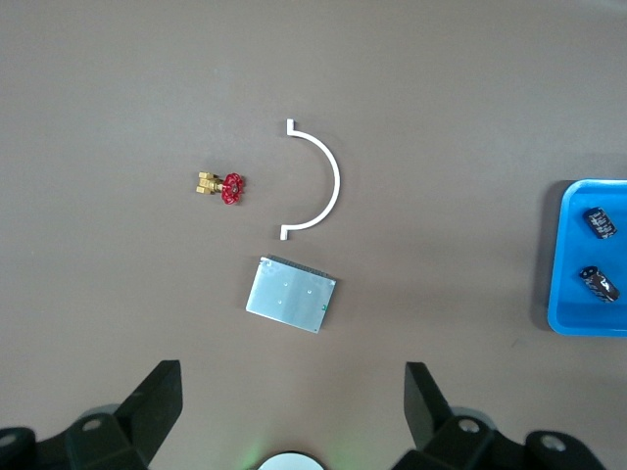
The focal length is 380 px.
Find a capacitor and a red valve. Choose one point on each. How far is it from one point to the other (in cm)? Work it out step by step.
Capacitor: pixel (595, 215), depth ≈ 60.9 cm
Red valve: pixel (233, 183), depth ≈ 61.5 cm
Gap in the image plane ≈ 58.7 cm
Depth gap = 61.5 − 60.9 = 0.6 cm
Distance = √(gap in the image plane² + depth gap²) = √(58.7² + 0.6²) = 58.7 cm
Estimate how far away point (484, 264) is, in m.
0.656
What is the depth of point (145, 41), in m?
0.615
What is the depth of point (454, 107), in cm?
61.7
